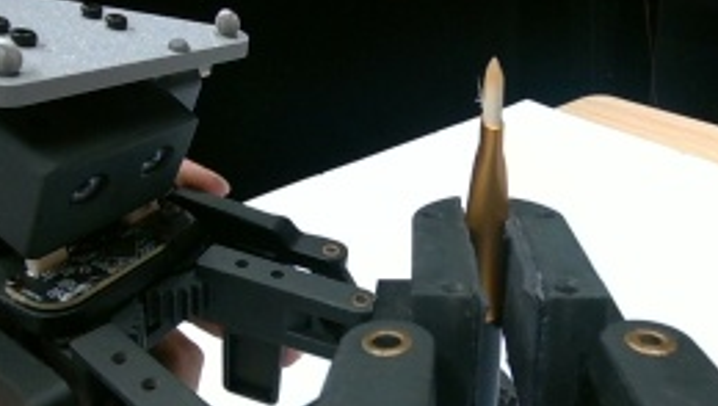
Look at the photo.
What's the range from the camera to pixel (702,236)? (Unit: mm)
366mm
What's the depth to pixel (423,73)? (Unit: mm)
1479mm
Give me the depth of pixel (15,29). (Unit: mm)
139mm
Is pixel (617,34) further away from the camera than pixel (225,255)?
Yes
